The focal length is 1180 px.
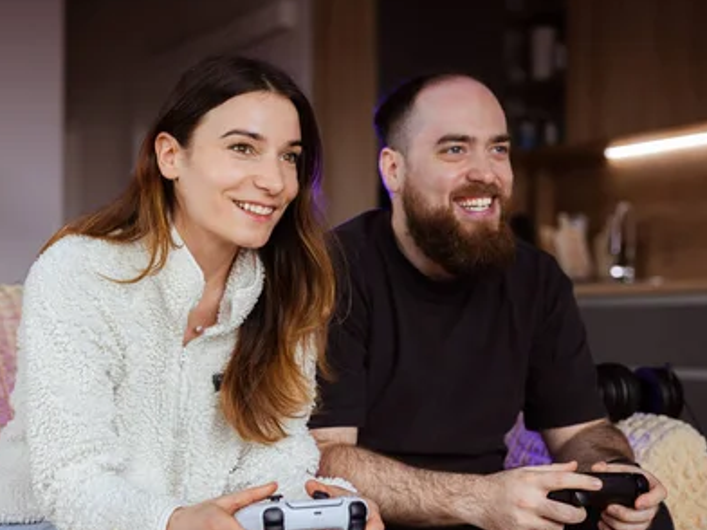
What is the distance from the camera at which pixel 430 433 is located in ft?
5.92

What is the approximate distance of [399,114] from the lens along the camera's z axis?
2008 millimetres

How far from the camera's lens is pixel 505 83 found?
16.3 feet

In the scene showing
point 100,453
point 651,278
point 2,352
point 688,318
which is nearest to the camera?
point 100,453

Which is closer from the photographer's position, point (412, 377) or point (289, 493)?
point (289, 493)

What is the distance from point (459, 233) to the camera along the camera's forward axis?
187 cm

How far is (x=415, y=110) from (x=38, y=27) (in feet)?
13.0

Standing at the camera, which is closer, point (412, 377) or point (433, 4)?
point (412, 377)

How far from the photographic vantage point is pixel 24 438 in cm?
150

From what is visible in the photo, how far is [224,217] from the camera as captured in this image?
1470mm

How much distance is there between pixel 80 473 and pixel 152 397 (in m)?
0.19

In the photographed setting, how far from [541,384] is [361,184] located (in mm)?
3249

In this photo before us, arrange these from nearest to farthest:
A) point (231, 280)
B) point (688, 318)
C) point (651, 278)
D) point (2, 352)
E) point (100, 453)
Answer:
point (100, 453) → point (231, 280) → point (2, 352) → point (688, 318) → point (651, 278)

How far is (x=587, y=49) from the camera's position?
4750mm

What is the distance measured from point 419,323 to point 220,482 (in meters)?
0.48

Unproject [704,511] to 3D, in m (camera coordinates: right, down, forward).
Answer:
(0.54, 0.38, 1.87)

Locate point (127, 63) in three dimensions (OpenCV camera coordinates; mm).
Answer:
(-1578, -1403, 8211)

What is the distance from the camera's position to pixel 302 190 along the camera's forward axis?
5.24ft

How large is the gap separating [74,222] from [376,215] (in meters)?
0.61

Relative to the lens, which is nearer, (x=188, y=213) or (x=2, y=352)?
(x=188, y=213)

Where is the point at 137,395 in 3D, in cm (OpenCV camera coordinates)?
(-27, 16, 145)

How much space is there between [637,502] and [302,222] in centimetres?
59

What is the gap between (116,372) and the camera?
1.44m
